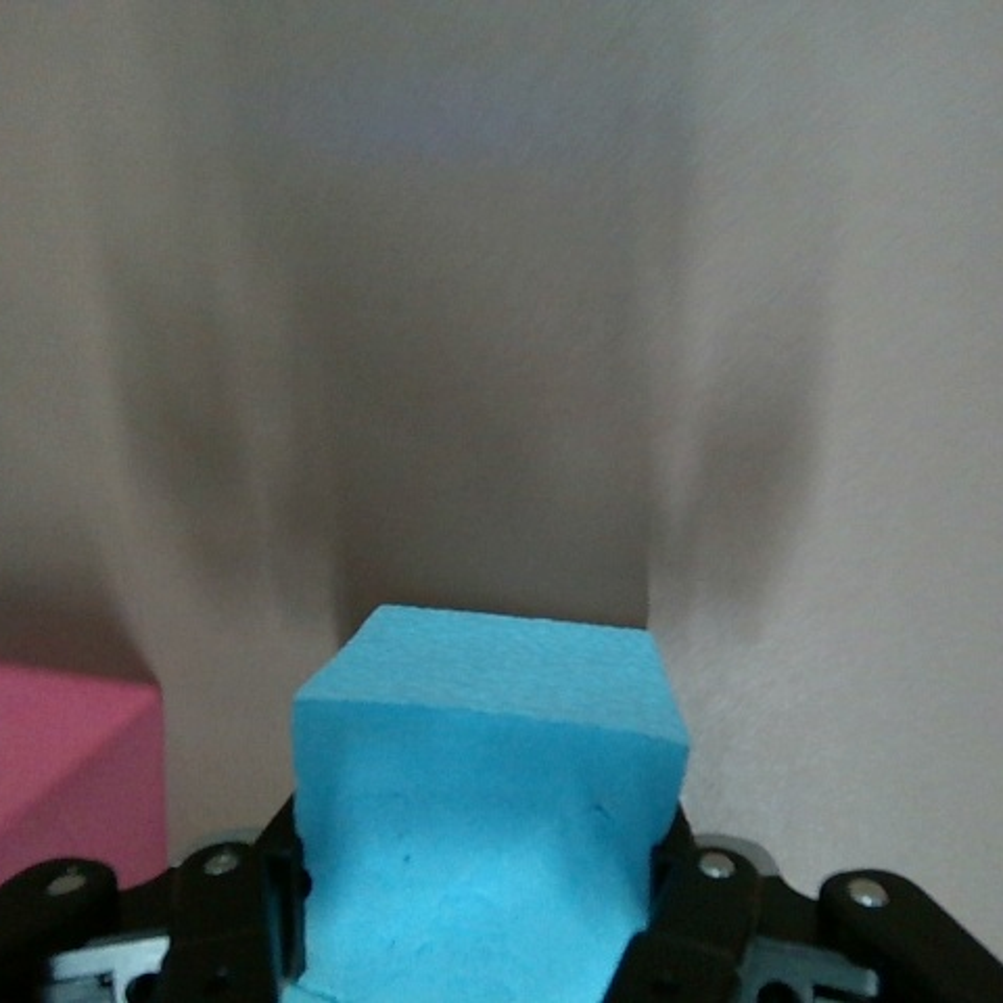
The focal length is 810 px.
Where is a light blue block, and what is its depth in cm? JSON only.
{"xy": [492, 761], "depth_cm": 11.7}
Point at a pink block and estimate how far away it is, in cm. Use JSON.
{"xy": [5, 767], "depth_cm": 16.0}
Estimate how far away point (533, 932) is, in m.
0.12
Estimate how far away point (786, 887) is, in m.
0.12
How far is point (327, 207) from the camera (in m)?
0.16
